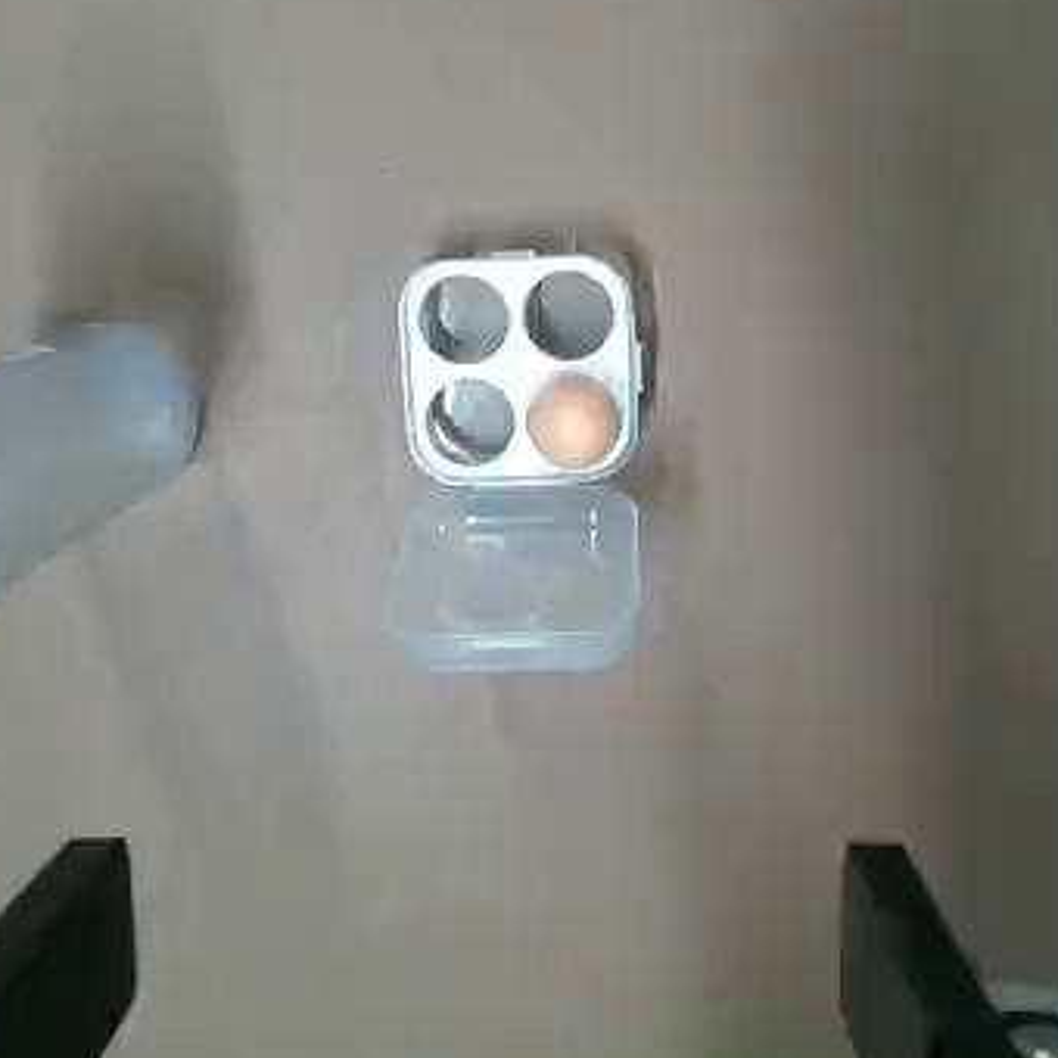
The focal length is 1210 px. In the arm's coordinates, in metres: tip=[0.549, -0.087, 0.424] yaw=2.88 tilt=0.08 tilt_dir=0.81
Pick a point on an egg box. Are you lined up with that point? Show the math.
Egg box: at (521, 365)
Going straight down, the gripper lands at: (591, 409)
Offset right in the image ≈ -0.032 m
Offset up in the image ≈ 0.017 m
Image right, in the arm's axes = (cos(yaw), sin(yaw)) = (cos(2.88), sin(2.88)) = (-0.966, 0.259)
Image up, in the arm's axes = (-sin(yaw), cos(yaw)) = (-0.259, -0.966)
Move = offset right · image right + offset up · image up = -0.032 · (-0.966, 0.259) + 0.017 · (-0.259, -0.966) = (0.027, -0.025) m
New position = tip + move = (0.549, -0.087) + (0.027, -0.025) = (0.576, -0.112) m
Distance to move = √(0.027² + (-0.025)²) = 0.037 m
Lined up (within 0.02 m)? 0.037 ≥ 0.02, so no
